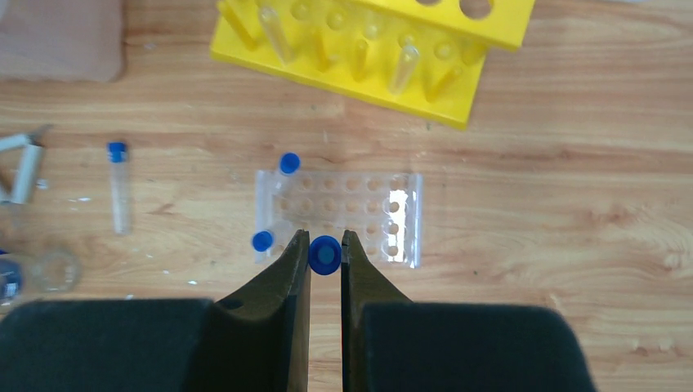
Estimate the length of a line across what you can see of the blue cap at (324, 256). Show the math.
Physical size: about 1.4 cm
Edges: (324, 235), (324, 274)
Size in the image = 274 - 235 = 39 px
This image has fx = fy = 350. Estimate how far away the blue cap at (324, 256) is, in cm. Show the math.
Depth = focal length * physical size / size in the image = 350 * 1.4 / 39 = 12.6 cm
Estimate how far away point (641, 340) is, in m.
0.31
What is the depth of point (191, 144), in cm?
31.6
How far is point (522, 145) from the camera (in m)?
0.31
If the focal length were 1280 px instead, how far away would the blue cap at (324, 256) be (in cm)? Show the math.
Depth = focal length * physical size / size in the image = 1280 * 1.4 / 39 = 45.9 cm
